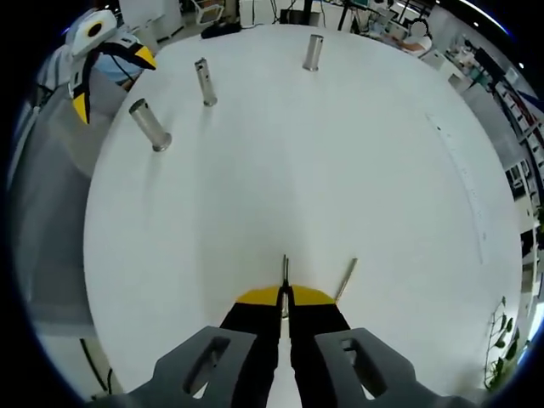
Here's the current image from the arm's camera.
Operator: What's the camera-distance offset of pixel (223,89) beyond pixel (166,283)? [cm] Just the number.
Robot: 7.6
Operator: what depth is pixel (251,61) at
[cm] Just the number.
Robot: 22.8
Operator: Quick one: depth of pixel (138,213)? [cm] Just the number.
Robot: 13.9
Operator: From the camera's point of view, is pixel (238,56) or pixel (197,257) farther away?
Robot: pixel (238,56)
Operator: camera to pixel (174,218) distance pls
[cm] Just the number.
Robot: 14.0
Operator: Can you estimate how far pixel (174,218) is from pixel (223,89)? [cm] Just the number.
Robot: 18.0
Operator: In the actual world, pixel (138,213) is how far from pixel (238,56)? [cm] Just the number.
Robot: 30.4
